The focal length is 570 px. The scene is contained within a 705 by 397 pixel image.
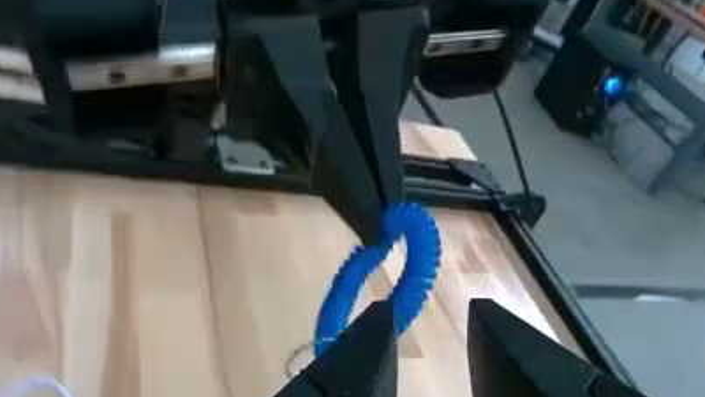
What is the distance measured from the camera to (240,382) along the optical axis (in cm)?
39.5

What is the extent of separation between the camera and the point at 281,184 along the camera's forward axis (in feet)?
1.90

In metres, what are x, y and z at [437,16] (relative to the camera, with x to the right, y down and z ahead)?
(0.034, -0.072, 0.231)

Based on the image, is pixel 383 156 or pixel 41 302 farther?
pixel 41 302

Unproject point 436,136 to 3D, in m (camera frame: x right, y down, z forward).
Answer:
(0.116, -0.084, 0.792)

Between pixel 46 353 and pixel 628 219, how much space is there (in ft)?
9.61

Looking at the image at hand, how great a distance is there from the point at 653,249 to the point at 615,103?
43.52 inches

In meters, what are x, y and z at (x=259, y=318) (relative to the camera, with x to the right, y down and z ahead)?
(-0.071, 0.093, 0.445)

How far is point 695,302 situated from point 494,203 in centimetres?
221.8

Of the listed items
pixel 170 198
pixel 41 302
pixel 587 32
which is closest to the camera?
pixel 41 302

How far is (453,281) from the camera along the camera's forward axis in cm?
56.3

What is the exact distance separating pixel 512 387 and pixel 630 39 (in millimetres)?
3957

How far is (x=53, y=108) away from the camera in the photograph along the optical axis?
7.80 inches

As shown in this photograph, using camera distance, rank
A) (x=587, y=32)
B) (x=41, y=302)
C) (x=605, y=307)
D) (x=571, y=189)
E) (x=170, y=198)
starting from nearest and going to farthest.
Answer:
(x=41, y=302) → (x=170, y=198) → (x=605, y=307) → (x=571, y=189) → (x=587, y=32)

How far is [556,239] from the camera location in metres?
2.42

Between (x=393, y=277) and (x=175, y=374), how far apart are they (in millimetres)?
223

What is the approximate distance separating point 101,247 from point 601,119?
3475 millimetres

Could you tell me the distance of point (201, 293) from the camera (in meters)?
0.45

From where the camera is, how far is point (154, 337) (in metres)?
0.40

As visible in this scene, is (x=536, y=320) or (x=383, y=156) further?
(x=536, y=320)

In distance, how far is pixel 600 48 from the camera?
10.804 ft

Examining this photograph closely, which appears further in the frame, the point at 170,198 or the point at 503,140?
the point at 503,140

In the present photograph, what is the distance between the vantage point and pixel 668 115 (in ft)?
10.67
